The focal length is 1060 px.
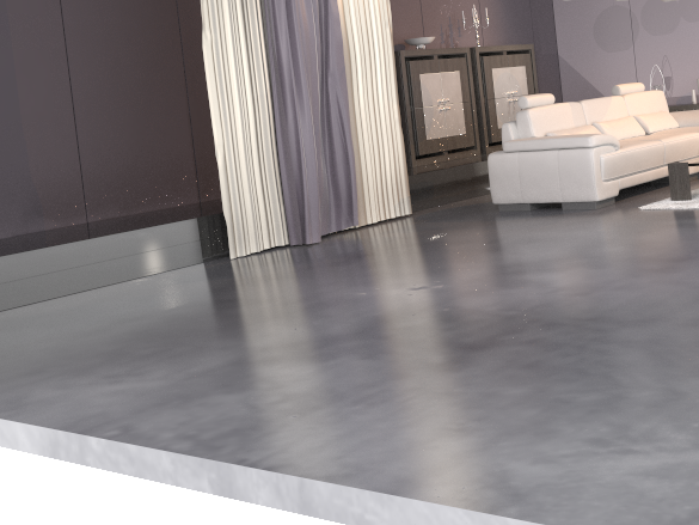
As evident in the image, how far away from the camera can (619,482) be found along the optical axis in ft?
8.06

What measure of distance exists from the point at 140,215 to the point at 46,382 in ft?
11.9

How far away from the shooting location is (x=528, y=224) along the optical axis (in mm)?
7100

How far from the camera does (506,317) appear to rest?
4.33 metres

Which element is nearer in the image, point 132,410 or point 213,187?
point 132,410

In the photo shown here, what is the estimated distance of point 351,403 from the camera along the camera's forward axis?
3394 millimetres

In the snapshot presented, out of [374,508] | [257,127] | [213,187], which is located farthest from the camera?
[213,187]

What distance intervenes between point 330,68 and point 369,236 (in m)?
1.24

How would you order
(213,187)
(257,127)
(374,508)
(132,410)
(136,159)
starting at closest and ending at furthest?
(374,508) < (132,410) < (257,127) < (136,159) < (213,187)

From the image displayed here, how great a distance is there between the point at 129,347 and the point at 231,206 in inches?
99.8

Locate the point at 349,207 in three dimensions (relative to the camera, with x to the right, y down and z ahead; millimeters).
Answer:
(1, -400, 7740)

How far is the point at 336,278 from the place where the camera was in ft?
19.2

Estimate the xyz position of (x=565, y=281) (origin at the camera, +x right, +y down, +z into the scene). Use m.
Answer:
(1.01, 0.09, 4.92)

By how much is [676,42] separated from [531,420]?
9115 millimetres

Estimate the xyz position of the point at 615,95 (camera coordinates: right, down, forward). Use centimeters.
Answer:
(238, -148, 921)

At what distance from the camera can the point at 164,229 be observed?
22.7 feet

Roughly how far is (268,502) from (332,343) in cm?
140

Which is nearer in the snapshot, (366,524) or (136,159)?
(366,524)

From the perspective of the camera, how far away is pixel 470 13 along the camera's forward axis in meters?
10.9

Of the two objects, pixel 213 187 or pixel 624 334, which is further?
pixel 213 187

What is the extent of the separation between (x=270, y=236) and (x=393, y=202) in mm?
1281

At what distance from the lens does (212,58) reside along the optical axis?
22.8 feet

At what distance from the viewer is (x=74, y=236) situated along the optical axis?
6.80 meters
